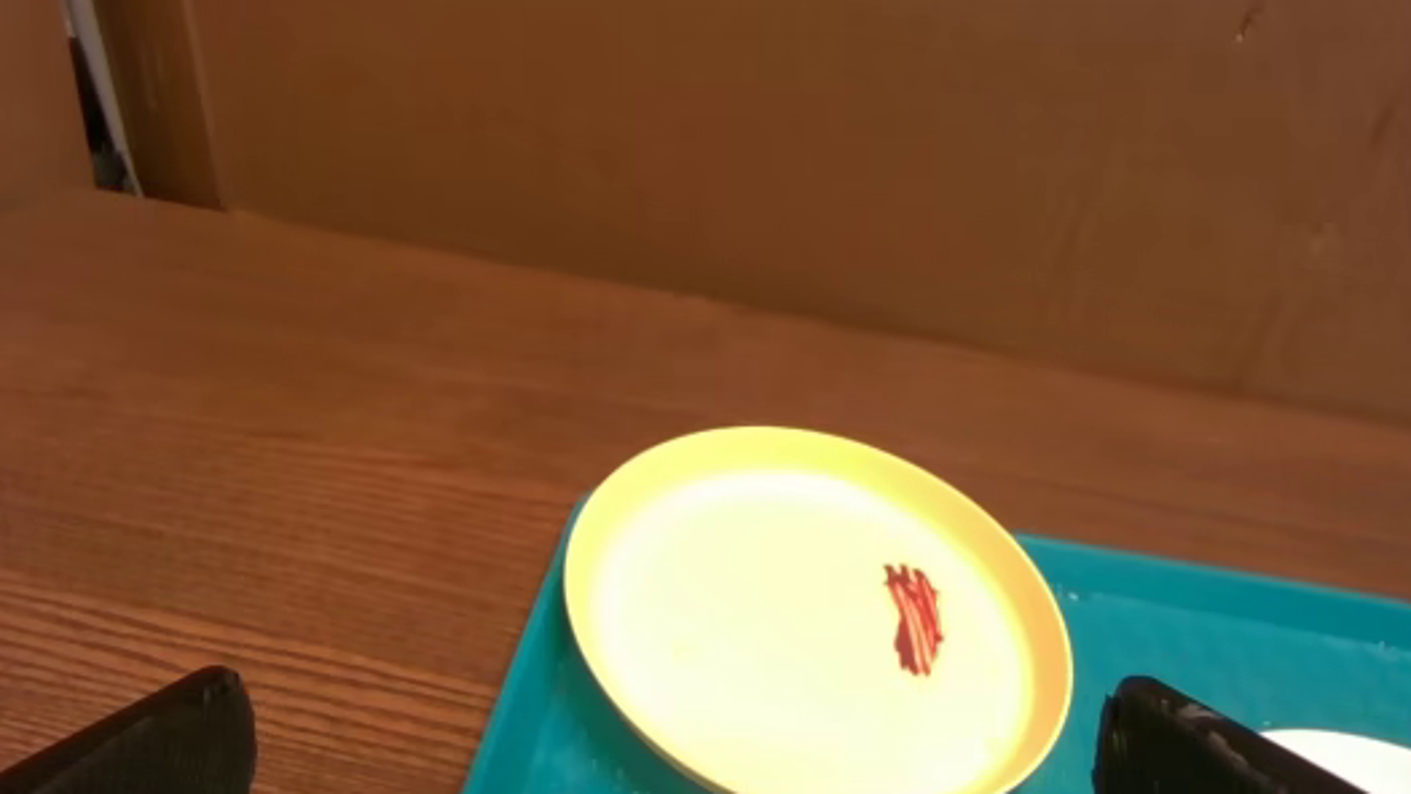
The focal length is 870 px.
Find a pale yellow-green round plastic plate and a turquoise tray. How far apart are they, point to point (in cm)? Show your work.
Pale yellow-green round plastic plate: pixel (741, 529), depth ≈ 36.0 cm
Turquoise tray: pixel (1296, 655), depth ≈ 36.2 cm
Difference in the image plane ≈ 24.0 cm
Depth difference = 36.2 − 36.0 = 0.2 cm
Distance = √(difference in the image plane² + depth difference²) = √(24.0² + 0.2²) = 24.0 cm
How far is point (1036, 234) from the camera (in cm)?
55.8
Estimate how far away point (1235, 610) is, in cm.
38.0
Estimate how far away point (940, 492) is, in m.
0.369
